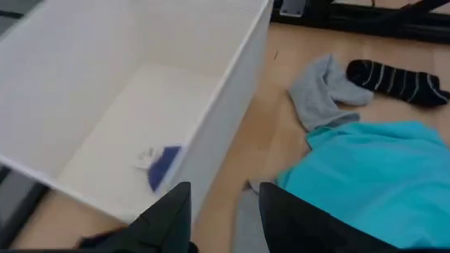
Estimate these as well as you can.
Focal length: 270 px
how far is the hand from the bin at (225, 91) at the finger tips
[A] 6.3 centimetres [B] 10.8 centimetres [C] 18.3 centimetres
C
